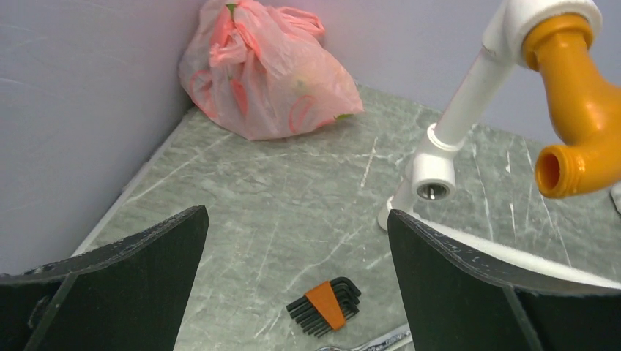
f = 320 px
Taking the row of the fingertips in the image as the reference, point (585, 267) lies below it.
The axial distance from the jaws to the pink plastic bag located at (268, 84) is 27.4 centimeters.
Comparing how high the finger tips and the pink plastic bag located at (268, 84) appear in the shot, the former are lower.
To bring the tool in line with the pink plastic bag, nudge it left.
